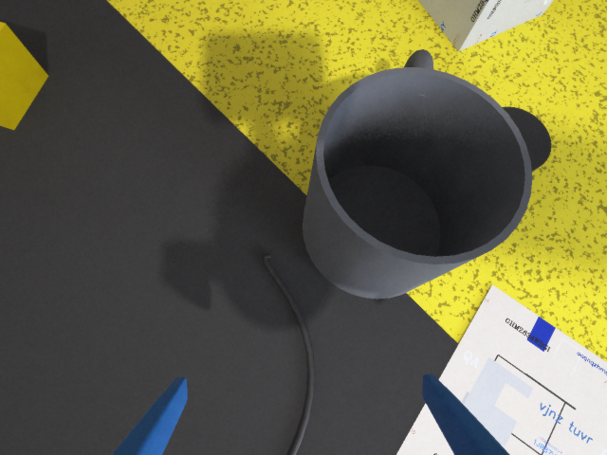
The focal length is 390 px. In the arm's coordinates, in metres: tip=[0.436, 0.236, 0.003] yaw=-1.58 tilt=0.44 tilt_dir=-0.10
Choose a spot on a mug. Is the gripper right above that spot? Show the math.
Mug: at (412, 180)
Going straight down, the gripper lands at: (297, 377)
Gap right in the image ≈ 0.075 m
Gap up in the image ≈ 0.118 m
Image right, in the arm's axes = (cos(yaw), sin(yaw)) = (cos(-1.58), sin(-1.58)) = (-0.009, -1.000)
Image up, in the arm's axes = (-sin(yaw), cos(yaw)) = (1.000, -0.009)
Move = gap right · image right + gap up · image up = 0.075 · (-0.009, -1.000) + 0.118 · (1.000, -0.009) = (0.117, -0.076) m
Target = tip + move = (0.436, 0.236) + (0.117, -0.076) = (0.553, 0.160) m
Distance to move = √(0.117² + (-0.076)²) = 0.140 m
Lined up (within 0.02 m)? 0.140 ≥ 0.02, so no
